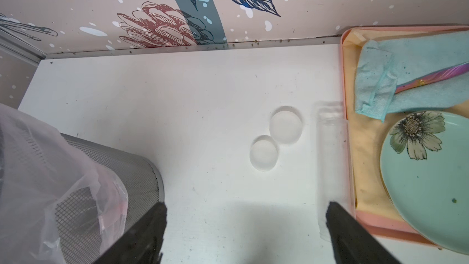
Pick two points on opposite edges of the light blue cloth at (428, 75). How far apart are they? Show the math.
Real span: about 14.2 cm
Edges: (425, 36), (432, 109)
Apparent span = sqrt((432 - 425)^2 + (109 - 36)^2) = 73 px
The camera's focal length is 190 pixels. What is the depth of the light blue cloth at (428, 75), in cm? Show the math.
Depth = focal length * real span / apparent span = 190 * 14.2 / 73 = 37.0 cm
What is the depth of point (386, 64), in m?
0.36
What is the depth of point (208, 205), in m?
0.36
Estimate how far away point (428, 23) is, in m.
0.41
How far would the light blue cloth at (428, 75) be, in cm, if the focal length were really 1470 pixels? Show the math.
Depth = focal length * real span / apparent span = 1470 * 14.2 / 73 = 285.9 cm
